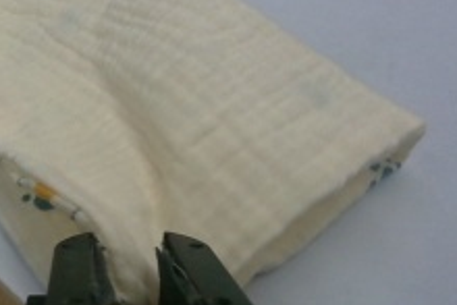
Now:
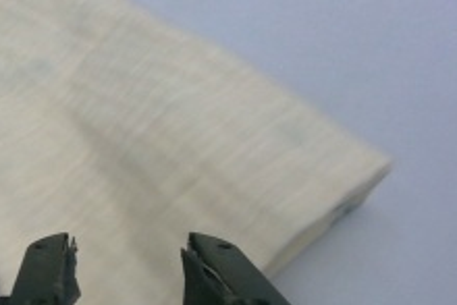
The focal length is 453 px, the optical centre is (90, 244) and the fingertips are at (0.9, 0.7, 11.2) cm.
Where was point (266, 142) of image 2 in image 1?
[289, 99]
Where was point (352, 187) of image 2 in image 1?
[375, 154]
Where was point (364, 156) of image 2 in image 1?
[389, 121]
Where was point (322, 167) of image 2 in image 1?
[346, 130]
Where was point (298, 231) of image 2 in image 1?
[314, 200]
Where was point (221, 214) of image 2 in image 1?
[237, 172]
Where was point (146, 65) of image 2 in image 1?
[168, 13]
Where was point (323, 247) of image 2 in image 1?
[357, 214]
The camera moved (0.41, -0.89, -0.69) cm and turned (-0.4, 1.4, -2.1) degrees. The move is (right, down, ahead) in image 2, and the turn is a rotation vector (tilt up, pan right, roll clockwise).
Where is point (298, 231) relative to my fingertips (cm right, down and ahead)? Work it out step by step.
In image 1: (314, 200)
Lens distortion: small
Without the rotation = (314, 200) rotated by (0.4, -1.4, 2.1) degrees = (302, 205)
Parallax in y = 205 − 231 = -26 px
Pixels from centre = 205 − 244 = -39 px
Depth = (focal length × move down − pixels from centre × move ahead) / parallax = (453 × (-0.89) − (-39) × (-0.69)) / (-26) = (-403.17 − 26.91) / (-26) = -430.08 / (-26) = 16.5 cm
Right of the camera = (x − centre x) × depth / focal length = (298 − 90) × 16.5 / 453 = 7.6 cm
Down from the camera = (y − centre y) × depth / focal length = (231 − 244) × 16.5 / 453 = -0.5 cm
Offset = (right, down, depth) − fingertips = (7.6, -0.5, 16.5) − (0.9, 0.7, 11.2) = (6.7, -1.2, 5.3) cm
If I closed now, would that point be between the fingertips? no
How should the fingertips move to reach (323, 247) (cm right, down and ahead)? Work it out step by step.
In image 1: (357, 214)
Lens distortion: small
Without the rotation = (357, 214) rotated by (0.4, -1.4, 2.1) degrees = (343, 221)
Parallax in y = 221 − 247 = -26 px
Pixels from centre = 221 − 244 = -23 px
Depth = (focal length × move down − pixels from centre × move ahead) / parallax = (453 × (-0.89) − (-23) × (-0.69)) / (-26) = (-403.17 − 15.87) / (-26) = -419.04 / (-26) = 16.1 cm
Right of the camera = (x − centre x) × depth / focal length = (323 − 90) × 16.1 / 453 = 8.3 cm
Down from the camera = (y − centre y) × depth / focal length = (247 − 244) × 16.1 / 453 = 0.1 cm
Offset = (right, down, depth) − fingertips = (8.3, 0.1, 16.1) − (0.9, 0.7, 11.2) = (7.4, -0.6, 4.9) cm
If I closed now, would that point be between the fingertips? no
